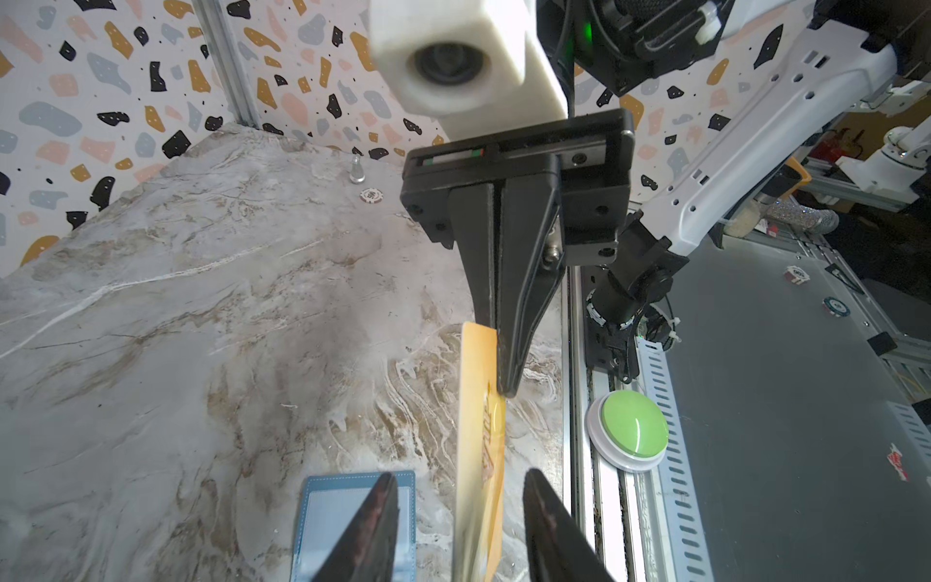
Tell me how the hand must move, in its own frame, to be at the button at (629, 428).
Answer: 7.5 in right, 7.6 in down, 8.0 in forward
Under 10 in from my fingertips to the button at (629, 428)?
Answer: Nope
